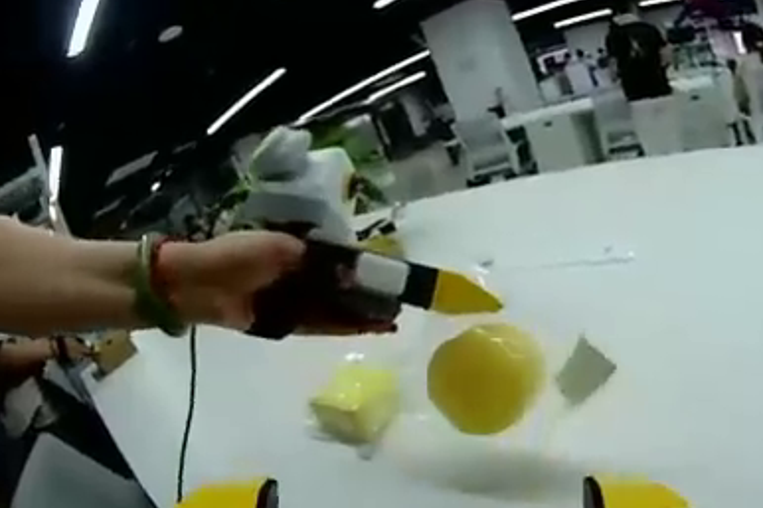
Input: If the camera image is displayed rotated a half-turn, which side, right or left, would the square yellow block near (x=354, y=402) be on relative to the round yellow silicone block near (x=485, y=380)?
1) right
2) left
Output: 1
Input: If the square yellow block near (x=354, y=402) tows the round yellow silicone block near (x=485, y=380) behind it, which way is the pair heading in the image, right or left?
1) left
2) right
Output: 1
Input: If this scene were split into depth-ordered layers for compositing, would the layer for the round yellow silicone block near (x=485, y=380) sit above the layer for the square yellow block near (x=354, y=402)?
1) yes
2) no
Output: 1
